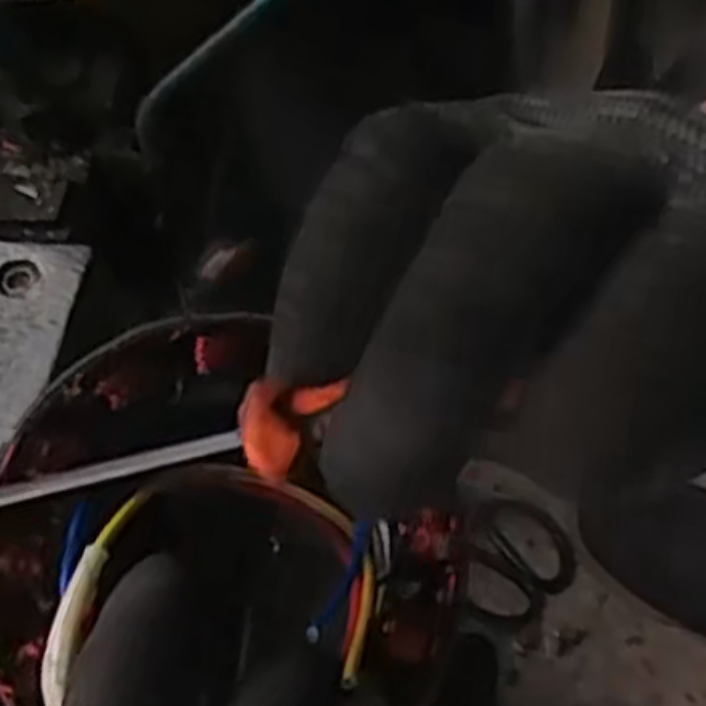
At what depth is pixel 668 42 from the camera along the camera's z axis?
885 mm

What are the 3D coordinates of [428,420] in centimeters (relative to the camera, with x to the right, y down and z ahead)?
(1.2, 1.0, 16.7)

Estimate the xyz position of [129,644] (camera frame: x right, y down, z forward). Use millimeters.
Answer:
(-44, 56, 224)

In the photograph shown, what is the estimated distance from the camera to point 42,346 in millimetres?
459

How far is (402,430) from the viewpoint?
0.549 ft

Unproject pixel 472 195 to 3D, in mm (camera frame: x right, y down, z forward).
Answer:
(20, -26, 167)

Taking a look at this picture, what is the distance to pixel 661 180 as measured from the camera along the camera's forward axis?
0.177 metres

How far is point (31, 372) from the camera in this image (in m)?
0.453

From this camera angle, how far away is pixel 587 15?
34.61 inches

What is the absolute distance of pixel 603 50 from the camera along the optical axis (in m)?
0.919

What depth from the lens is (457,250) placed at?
0.164m

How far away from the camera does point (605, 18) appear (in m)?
0.880
